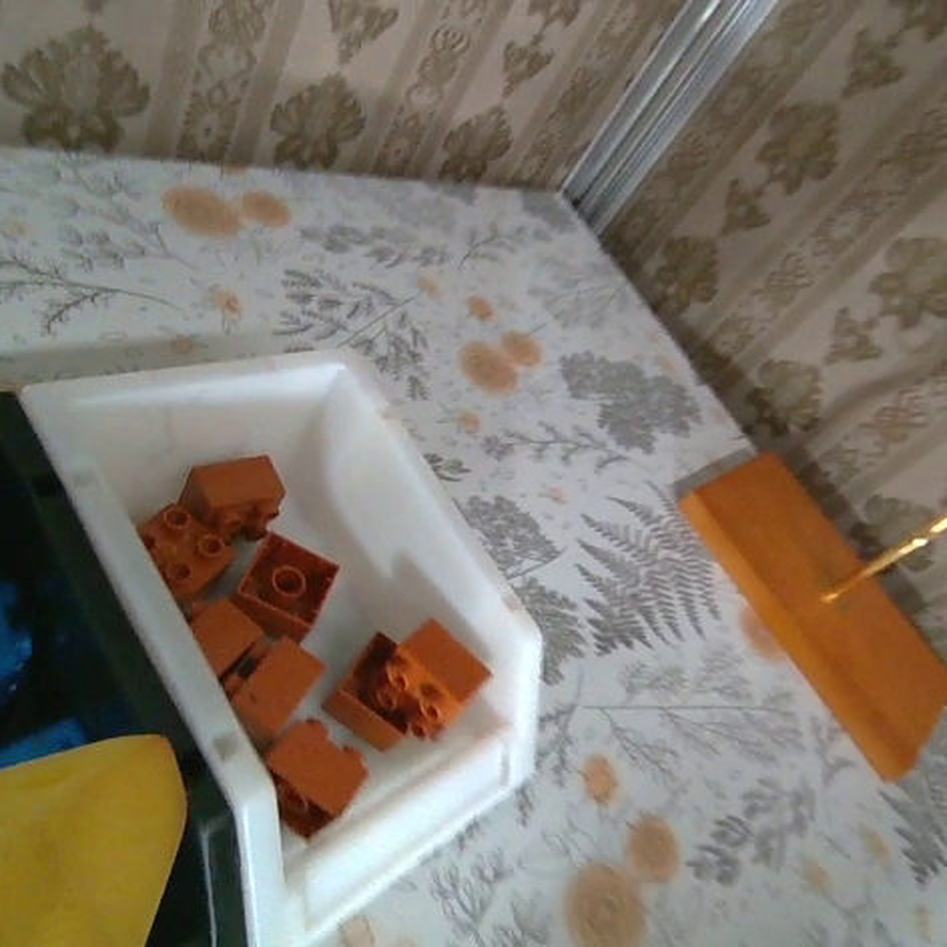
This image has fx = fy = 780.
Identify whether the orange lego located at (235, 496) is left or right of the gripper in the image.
left
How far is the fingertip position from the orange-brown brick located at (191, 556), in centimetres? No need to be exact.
24 cm
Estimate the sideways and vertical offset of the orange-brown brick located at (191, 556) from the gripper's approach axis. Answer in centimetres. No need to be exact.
left: 14 cm / down: 8 cm
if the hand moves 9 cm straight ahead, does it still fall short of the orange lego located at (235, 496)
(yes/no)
yes
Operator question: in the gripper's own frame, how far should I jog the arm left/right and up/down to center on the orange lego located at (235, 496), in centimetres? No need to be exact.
left: 12 cm / down: 6 cm
